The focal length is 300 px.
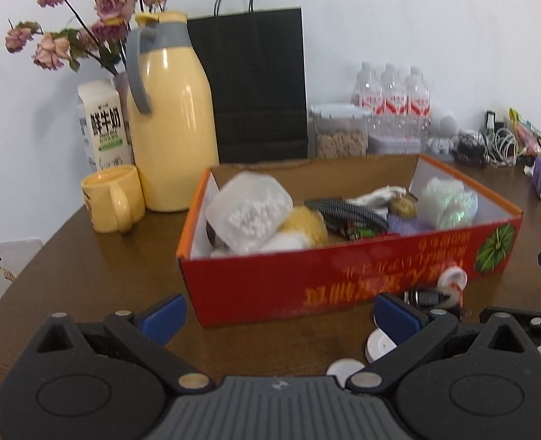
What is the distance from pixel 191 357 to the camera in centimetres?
20.3

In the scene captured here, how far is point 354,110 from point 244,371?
0.486 meters

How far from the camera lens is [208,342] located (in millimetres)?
217

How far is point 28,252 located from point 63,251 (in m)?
0.635

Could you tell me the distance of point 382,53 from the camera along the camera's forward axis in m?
0.580

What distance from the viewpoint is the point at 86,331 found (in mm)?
82

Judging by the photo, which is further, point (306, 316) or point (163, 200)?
point (163, 200)

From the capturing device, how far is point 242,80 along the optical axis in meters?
0.505

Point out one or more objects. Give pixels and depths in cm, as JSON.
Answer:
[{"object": "red cardboard box", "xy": [346, 274], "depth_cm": 21.5}, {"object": "yellow thermos jug", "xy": [171, 116], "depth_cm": 38.5}]

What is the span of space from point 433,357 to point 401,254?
15.2 cm

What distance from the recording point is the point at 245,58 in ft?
1.596

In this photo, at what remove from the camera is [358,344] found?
20.3 cm

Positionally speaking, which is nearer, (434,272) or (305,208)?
(434,272)

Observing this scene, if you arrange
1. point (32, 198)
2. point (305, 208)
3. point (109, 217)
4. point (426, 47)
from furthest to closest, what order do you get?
point (32, 198) > point (426, 47) > point (109, 217) > point (305, 208)

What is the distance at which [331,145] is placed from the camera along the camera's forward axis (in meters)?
0.546

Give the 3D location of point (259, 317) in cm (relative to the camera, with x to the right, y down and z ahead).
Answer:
(-0.9, 7.8, 22.8)

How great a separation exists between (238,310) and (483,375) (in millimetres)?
191

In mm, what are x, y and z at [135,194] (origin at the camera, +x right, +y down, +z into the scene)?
(-204, -39, 413)
